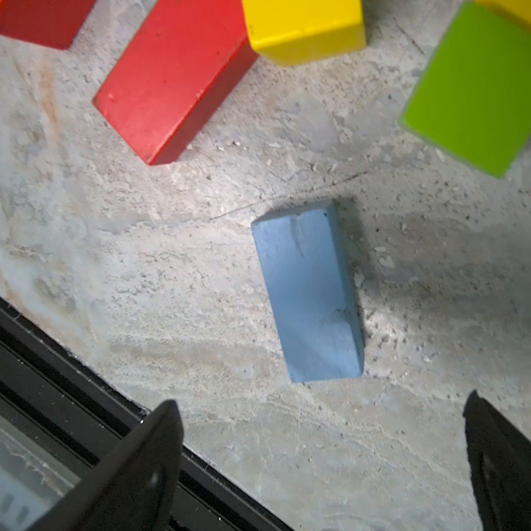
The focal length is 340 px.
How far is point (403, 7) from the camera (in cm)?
10.7
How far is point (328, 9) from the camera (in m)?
0.087
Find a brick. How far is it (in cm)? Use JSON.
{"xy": [188, 56], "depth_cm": 10.9}
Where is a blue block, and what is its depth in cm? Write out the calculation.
Pixel: (298, 234)
Edge pixels: (291, 209), (330, 379)
Span in the image = sqrt((330 - 291)^2 + (379 - 209)^2) = 174 px
Physical span ≈ 6.2 cm
Distance from the camera = focal length * physical span / span in the image = 340 * 6.2 / 174 = 12.1 cm
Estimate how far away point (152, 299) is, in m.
0.151
